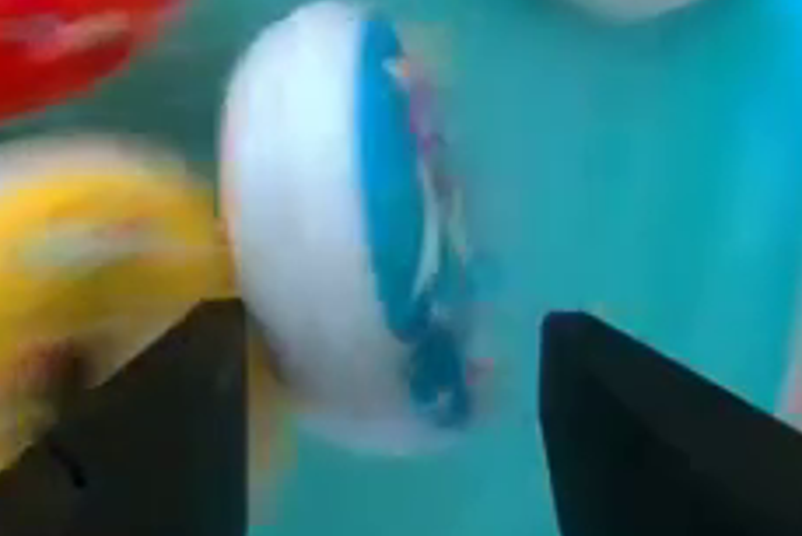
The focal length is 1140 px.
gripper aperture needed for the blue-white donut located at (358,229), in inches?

roughly 0.8in

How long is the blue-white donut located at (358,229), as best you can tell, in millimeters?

It measures roughly 39mm.

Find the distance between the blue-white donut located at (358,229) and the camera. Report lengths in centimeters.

9.2cm.

